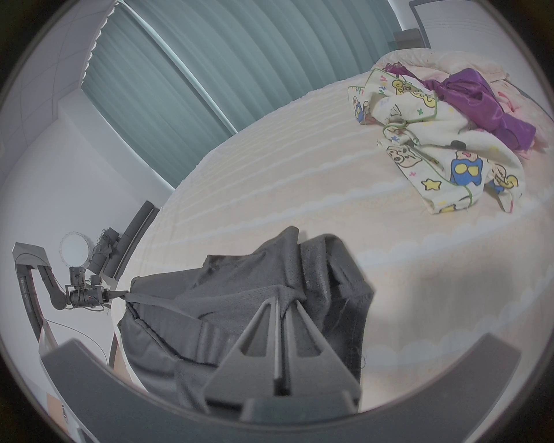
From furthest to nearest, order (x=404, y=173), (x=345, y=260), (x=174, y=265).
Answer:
(x=174, y=265)
(x=404, y=173)
(x=345, y=260)

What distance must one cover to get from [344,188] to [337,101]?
0.462 m

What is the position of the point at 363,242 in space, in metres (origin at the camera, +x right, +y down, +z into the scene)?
(0.078, 0.019, 0.123)

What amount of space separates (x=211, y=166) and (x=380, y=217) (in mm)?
799

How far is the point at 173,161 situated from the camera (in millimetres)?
1796

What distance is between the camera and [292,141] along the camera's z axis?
13.80 inches

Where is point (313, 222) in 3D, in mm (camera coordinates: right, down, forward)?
(42, 1, 167)

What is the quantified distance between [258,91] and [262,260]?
1536 millimetres

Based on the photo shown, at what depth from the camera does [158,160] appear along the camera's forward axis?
1766 mm

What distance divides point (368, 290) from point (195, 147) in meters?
2.122

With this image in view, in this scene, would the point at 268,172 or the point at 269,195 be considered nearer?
the point at 269,195

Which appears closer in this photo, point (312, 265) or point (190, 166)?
point (312, 265)

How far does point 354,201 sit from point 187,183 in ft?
3.352

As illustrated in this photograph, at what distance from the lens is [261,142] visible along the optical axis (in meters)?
0.489

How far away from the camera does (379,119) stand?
0.190 meters

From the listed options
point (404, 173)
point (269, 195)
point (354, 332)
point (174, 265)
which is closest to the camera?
point (354, 332)

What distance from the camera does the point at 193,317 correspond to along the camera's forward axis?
0.159m

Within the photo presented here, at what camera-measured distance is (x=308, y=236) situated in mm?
160

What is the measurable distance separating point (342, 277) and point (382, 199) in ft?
0.310

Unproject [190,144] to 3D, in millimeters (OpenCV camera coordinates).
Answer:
(-1073, -973, 1587)

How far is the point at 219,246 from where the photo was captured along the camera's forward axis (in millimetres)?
238

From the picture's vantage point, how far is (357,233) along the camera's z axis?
0.131 m

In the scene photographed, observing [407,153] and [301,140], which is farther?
[301,140]
